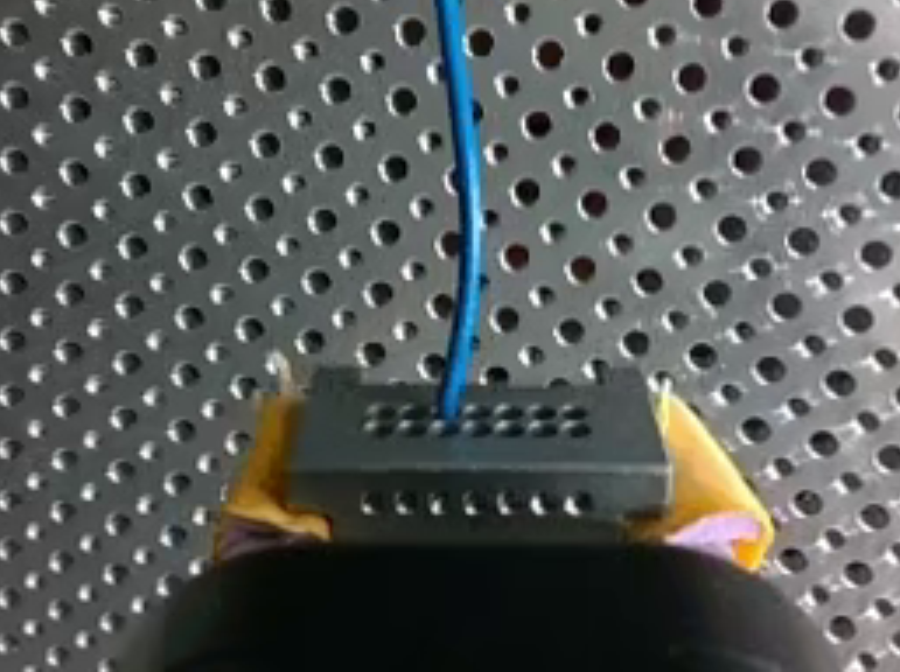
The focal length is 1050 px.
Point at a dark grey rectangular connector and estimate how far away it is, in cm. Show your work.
Location: (544, 467)
Endpoints: (292, 454), (667, 458)
Apparent size = √((667 - 292)² + (458 - 454)²) = 375 px
Real size ≈ 4.0 cm
Distance from the camera = focal length · real size / apparent size = 1050 · 4.0 / 375 = 11.2 cm
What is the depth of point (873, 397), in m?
0.312
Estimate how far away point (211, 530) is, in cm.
36.0
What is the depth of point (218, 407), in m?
0.350
